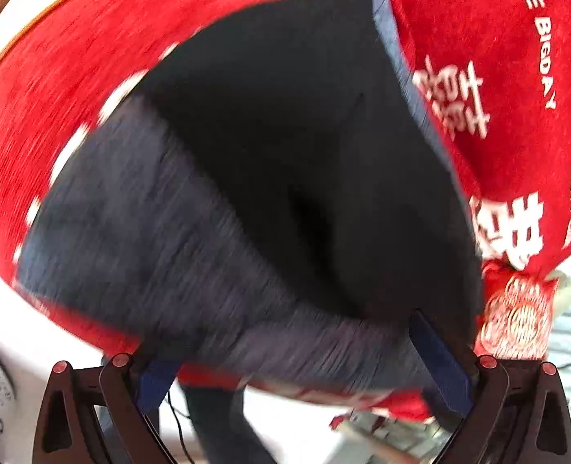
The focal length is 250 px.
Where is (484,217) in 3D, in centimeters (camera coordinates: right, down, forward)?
(51.8, -4.1, 50.8)

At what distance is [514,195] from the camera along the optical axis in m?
0.396

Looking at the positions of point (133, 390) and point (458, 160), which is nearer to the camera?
point (133, 390)

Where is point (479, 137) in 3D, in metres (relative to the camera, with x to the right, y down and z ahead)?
(0.372, -0.186, 0.356)

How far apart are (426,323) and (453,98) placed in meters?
0.446

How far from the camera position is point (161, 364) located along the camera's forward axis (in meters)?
0.078

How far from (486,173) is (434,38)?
308 millimetres

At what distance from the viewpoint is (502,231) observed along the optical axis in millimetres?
498

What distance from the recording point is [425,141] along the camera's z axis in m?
0.266

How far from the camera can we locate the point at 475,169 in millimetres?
420

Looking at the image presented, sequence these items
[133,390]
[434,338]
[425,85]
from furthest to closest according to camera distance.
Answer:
1. [425,85]
2. [434,338]
3. [133,390]

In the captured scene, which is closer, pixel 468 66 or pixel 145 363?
pixel 145 363

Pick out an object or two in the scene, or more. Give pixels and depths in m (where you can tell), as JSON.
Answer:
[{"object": "grey-blue patterned band", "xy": [146, 241]}, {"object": "small red patterned cushion", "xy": [516, 315]}, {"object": "red bedspread", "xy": [504, 128], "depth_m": 0.309}]

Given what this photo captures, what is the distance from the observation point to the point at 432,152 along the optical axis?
0.903 ft

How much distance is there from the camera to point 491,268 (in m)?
0.612

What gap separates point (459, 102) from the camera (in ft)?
1.088

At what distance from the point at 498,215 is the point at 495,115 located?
28.5 cm

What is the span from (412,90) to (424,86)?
7.38 inches
